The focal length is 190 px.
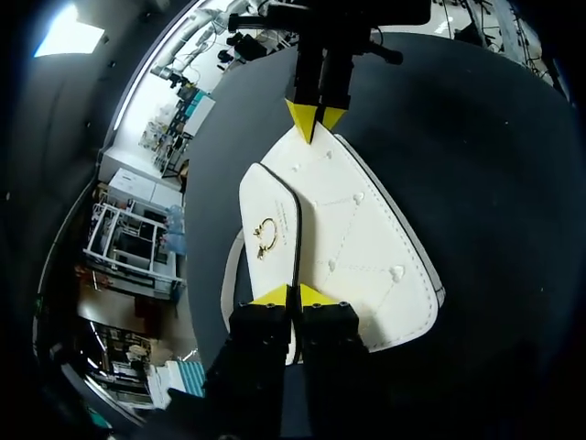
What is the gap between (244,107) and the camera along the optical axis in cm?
52.8

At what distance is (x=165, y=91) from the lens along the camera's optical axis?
3.219m

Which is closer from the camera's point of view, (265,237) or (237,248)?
(265,237)

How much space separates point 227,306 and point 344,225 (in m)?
0.222

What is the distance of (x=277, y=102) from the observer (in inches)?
14.17

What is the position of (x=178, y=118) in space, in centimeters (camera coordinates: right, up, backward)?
(-282.9, 244.9, -370.4)

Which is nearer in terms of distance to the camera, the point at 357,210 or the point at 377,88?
the point at 357,210

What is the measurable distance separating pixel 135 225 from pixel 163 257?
0.912 meters

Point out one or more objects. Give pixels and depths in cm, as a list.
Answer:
- gold clasp (265, 236): 16.0 cm

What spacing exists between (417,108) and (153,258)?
356.1cm

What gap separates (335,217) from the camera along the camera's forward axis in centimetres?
12.1

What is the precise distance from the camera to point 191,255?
1.442ft

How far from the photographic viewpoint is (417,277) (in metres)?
0.077

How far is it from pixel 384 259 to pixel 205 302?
13.44 inches

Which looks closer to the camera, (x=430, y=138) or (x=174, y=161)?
(x=430, y=138)

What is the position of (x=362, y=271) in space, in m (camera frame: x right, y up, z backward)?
(0.039, -0.030, -0.101)

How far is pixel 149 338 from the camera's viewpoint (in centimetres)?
252.9

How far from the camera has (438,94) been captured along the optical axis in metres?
0.125
